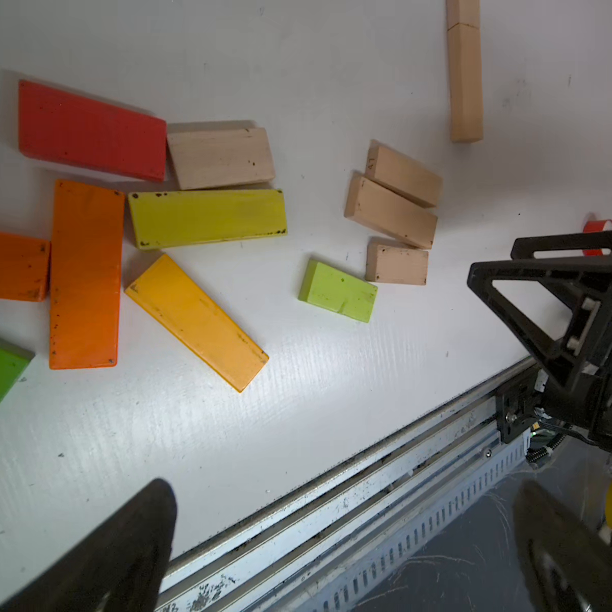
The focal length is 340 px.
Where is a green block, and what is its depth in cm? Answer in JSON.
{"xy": [337, 291], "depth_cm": 25.6}
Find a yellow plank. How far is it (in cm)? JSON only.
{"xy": [164, 289], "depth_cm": 19.4}
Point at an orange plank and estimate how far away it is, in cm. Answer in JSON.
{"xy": [86, 258], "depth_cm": 17.3}
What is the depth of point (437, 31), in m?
0.302
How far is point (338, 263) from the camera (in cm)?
26.9
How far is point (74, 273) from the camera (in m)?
0.170
